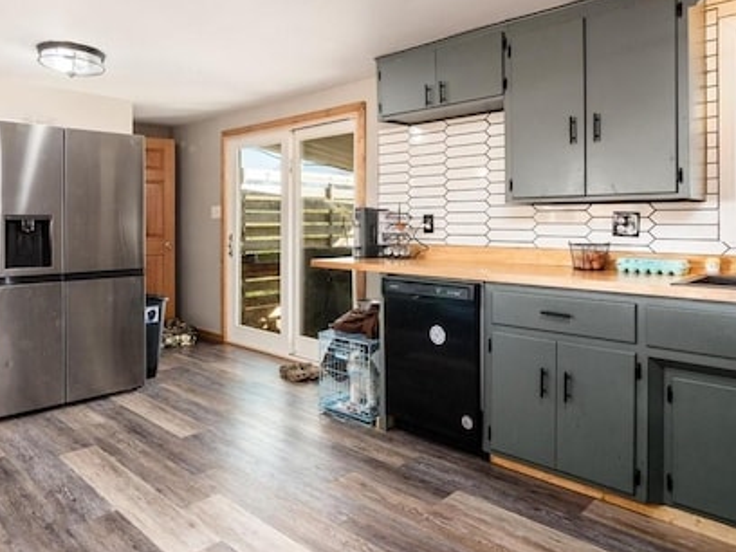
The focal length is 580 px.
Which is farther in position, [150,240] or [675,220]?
[150,240]

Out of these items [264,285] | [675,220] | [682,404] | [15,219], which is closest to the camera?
[682,404]

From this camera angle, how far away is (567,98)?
2.75 metres

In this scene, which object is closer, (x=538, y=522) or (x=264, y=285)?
(x=538, y=522)

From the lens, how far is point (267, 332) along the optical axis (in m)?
5.26

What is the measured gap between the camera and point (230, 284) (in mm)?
5609

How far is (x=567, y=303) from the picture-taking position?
7.99ft

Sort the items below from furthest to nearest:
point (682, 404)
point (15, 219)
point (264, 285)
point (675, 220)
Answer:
point (264, 285)
point (15, 219)
point (675, 220)
point (682, 404)

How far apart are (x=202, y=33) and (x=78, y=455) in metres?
2.34

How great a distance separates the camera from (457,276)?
2.79 meters

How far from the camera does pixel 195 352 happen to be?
17.4 feet

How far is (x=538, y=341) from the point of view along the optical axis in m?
2.54

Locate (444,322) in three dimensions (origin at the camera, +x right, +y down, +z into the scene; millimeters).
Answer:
(388, 231, 2907)

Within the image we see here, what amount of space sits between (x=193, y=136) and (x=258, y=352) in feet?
7.83

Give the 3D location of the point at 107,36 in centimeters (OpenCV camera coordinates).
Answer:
(-147, -135, 334)

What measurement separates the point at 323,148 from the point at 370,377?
2.11 metres

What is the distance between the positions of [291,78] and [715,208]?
9.57 ft

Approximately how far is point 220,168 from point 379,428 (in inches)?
133

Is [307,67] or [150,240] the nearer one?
[307,67]

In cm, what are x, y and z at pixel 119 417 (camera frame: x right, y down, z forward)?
(-149, 86, 357)

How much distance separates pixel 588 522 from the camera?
226cm

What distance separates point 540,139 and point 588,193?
1.24ft

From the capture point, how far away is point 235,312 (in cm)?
558
